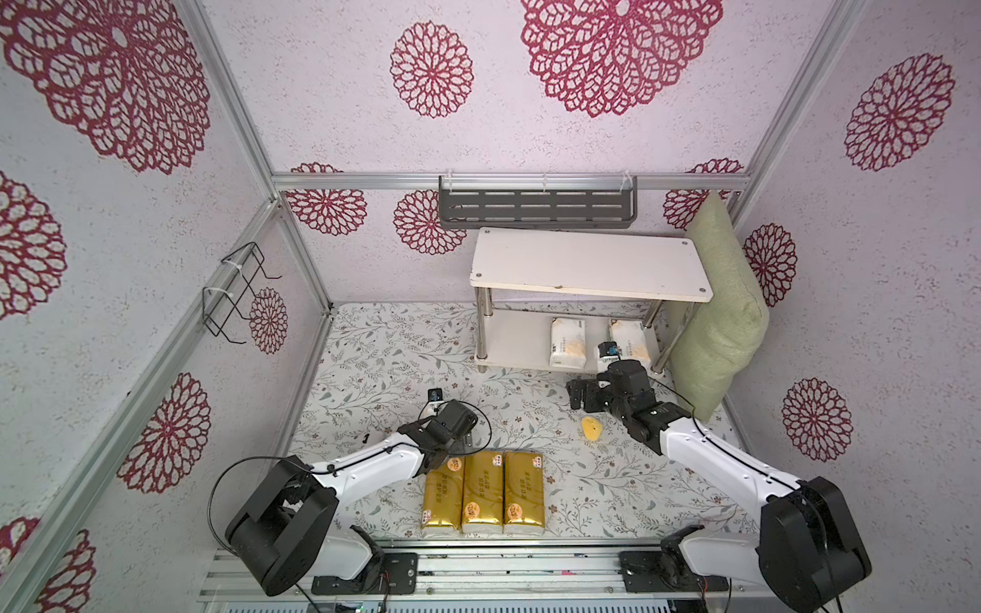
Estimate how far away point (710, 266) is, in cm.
82.3
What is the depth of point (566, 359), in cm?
96.7
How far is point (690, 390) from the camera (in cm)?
91.1
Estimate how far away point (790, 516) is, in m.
0.418
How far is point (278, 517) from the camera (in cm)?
45.8
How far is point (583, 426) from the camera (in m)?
0.952
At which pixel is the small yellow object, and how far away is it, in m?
(592, 428), 0.934 m
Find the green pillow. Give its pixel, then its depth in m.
(716, 337), 0.775 m
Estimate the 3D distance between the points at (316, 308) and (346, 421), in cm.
45.9
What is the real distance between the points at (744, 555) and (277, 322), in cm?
109.6
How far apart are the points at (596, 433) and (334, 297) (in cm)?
92.0
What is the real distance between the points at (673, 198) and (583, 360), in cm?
50.5
